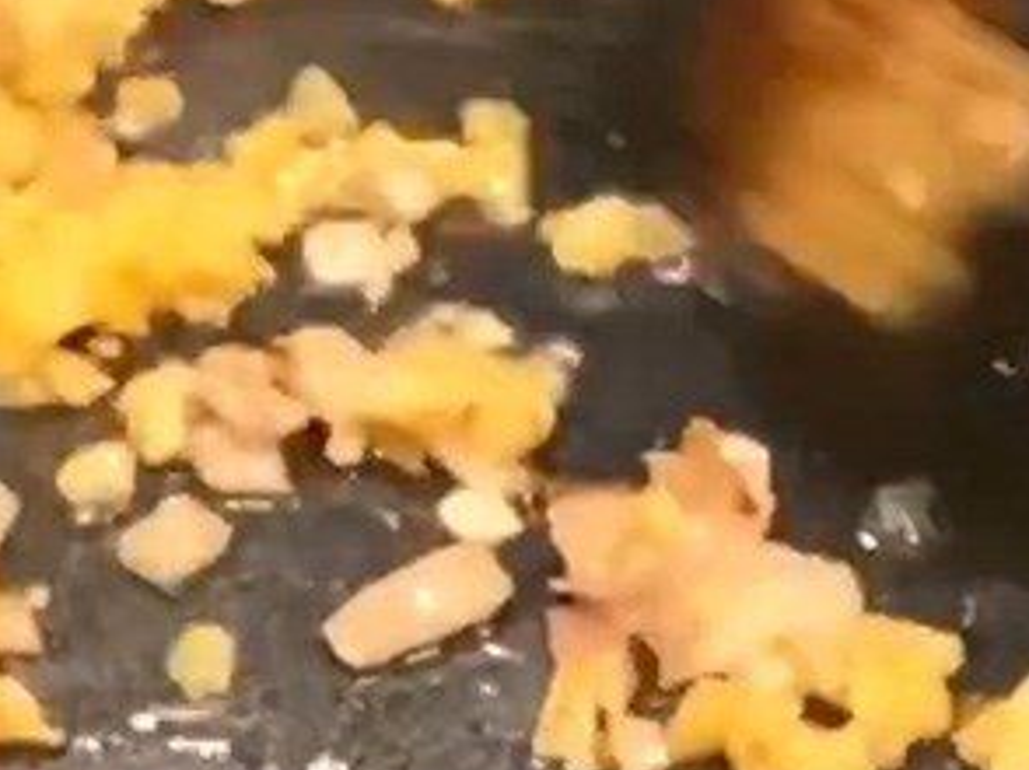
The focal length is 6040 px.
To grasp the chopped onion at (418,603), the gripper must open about 0.6cm.
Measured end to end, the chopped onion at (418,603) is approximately 1.3cm.
